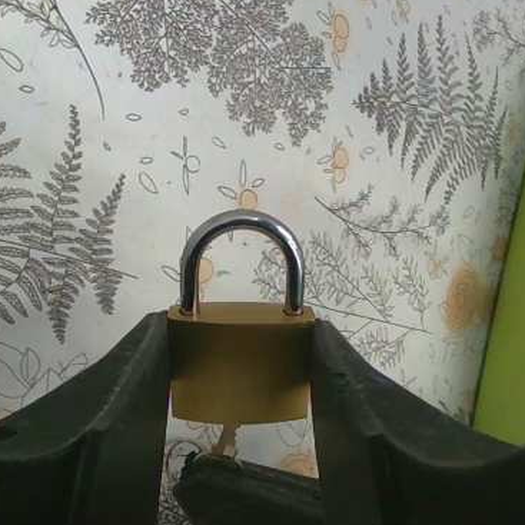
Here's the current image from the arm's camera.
In this image, the depth of the brass padlock is roughly fourteen centimetres.
The overall length of the brass padlock works out to six centimetres.
The span of the brass padlock from edge to edge is four centimetres.
